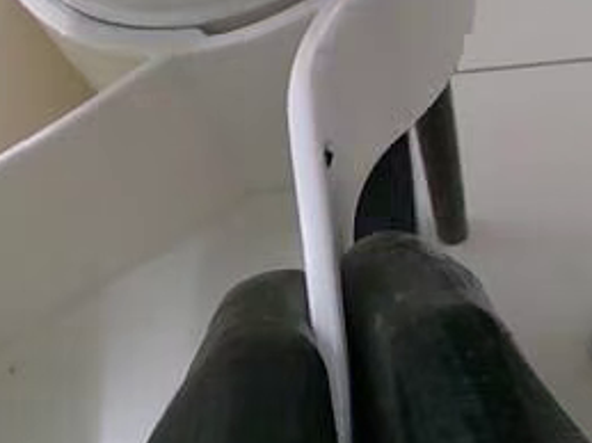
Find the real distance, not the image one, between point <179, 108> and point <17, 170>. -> Somewhere around 1.0 inches.
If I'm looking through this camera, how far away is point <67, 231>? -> Looks like 5.8 inches.
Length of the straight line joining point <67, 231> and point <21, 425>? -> roughly 1.5 inches
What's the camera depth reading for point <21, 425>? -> It's about 6.4 inches away.
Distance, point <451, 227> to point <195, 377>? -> It comes to 28.8 inches.
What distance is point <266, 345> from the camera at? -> Maybe 2.9 inches.
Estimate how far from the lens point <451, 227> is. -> Close to 31.2 inches.
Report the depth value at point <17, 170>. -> Its depth is about 5.2 inches.
